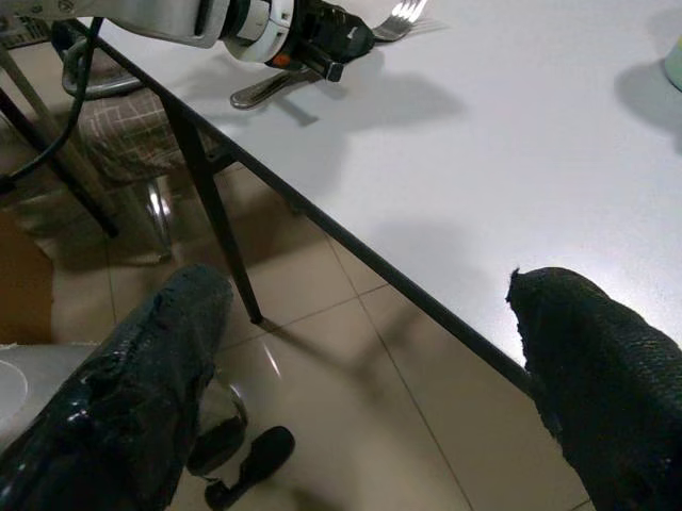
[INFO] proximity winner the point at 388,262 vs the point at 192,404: The point at 192,404.
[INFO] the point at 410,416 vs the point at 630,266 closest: The point at 630,266.
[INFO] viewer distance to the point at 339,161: 26cm.
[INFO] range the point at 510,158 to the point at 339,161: 10cm.
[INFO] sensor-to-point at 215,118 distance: 28cm.
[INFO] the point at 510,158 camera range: 25cm.
